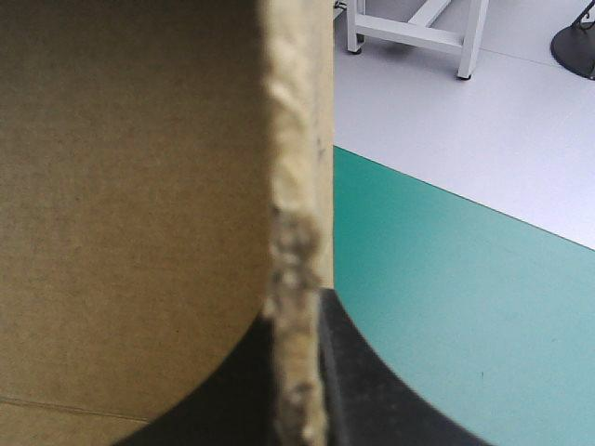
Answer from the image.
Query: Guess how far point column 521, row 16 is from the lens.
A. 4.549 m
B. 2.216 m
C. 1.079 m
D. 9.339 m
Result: B
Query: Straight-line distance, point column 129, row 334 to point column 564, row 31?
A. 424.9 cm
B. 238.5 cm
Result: B
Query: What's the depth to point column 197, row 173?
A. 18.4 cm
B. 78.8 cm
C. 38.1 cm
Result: A
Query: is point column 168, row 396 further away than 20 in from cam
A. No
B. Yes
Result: A
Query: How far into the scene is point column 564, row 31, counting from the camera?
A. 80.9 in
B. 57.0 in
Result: A
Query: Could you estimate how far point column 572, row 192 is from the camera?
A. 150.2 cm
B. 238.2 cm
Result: A
